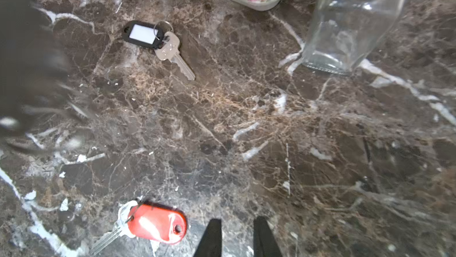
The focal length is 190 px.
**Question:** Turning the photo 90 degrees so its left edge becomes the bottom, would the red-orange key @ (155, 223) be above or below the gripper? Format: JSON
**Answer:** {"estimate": "below"}

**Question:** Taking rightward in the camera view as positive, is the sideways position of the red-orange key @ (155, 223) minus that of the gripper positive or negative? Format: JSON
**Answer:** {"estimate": "negative"}

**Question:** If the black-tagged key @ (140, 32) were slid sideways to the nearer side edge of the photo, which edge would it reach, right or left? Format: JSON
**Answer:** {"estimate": "left"}

